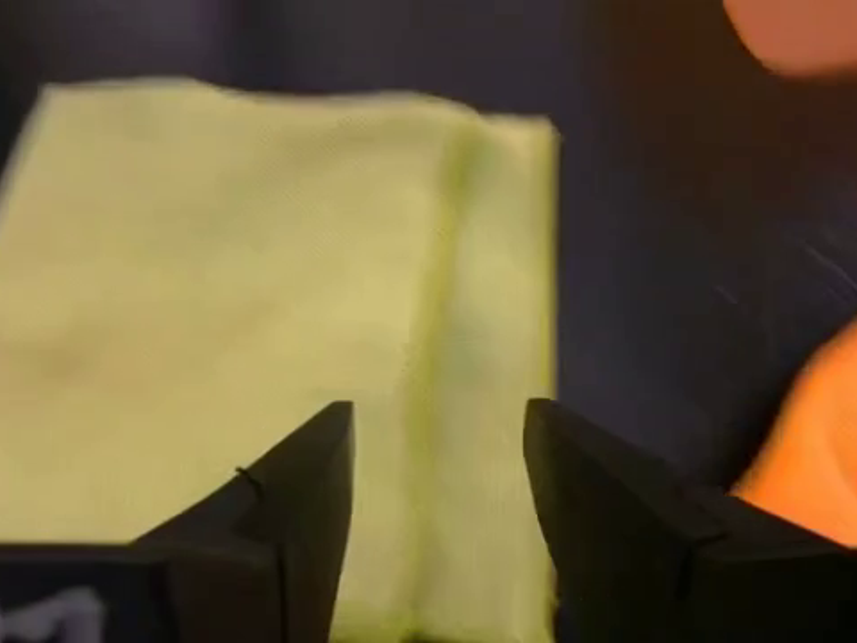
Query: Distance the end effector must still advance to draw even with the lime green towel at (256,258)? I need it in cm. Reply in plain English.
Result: Along the gripper's pointing direction, the lime green towel at (256,258) lies ahead of the fingertips by 8.3cm.
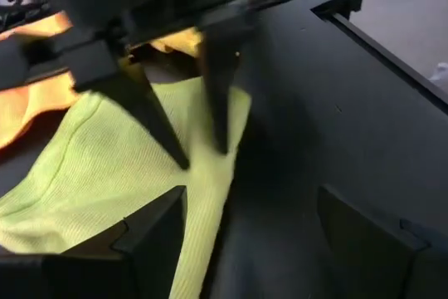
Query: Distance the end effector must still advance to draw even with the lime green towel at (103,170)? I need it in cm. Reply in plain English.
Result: Along the gripper's pointing direction, the lime green towel at (103,170) lies ahead of the fingertips by 8.0cm.
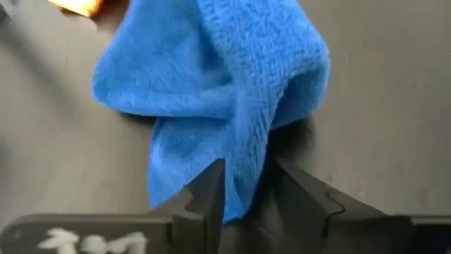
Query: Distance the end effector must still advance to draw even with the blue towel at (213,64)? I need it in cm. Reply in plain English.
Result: Along the gripper's pointing direction, the blue towel at (213,64) lies ahead of the fingertips by 5.7cm.
